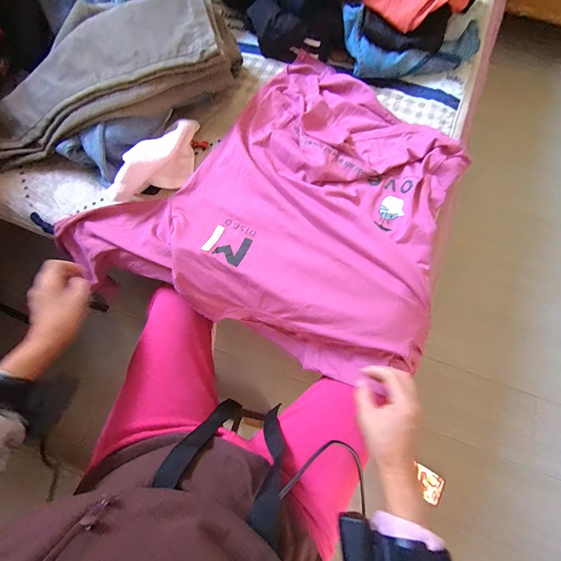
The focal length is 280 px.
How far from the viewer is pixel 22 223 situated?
0.486 m

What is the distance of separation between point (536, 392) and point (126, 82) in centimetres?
145.0

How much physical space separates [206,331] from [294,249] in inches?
8.65

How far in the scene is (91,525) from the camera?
219 millimetres

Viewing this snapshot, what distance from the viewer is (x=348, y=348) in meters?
0.460

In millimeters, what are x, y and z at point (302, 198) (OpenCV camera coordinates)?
(37, -136, 464)

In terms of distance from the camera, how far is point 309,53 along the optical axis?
1.854 feet

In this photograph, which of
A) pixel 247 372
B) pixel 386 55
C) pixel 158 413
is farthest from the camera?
pixel 247 372

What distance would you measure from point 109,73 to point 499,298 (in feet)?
4.925

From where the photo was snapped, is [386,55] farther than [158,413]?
Yes

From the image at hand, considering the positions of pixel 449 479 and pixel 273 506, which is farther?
pixel 449 479

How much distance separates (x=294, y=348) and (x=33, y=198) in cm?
50.8

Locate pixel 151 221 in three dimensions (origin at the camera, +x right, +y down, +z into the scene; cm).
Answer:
(-21.1, -9.6, 46.0)

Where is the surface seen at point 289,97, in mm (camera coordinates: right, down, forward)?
(17, -345, 527)

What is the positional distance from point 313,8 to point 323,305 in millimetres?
544

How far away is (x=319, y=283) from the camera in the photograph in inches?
16.88

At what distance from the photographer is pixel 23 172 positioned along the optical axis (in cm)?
48.5

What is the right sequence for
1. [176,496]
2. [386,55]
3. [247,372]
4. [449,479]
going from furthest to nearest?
[449,479] → [247,372] → [386,55] → [176,496]

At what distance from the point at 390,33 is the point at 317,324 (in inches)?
21.63

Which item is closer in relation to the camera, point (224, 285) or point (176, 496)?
point (176, 496)

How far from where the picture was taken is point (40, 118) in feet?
1.478

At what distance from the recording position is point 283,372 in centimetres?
85.4

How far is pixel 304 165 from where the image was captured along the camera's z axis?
0.470 metres
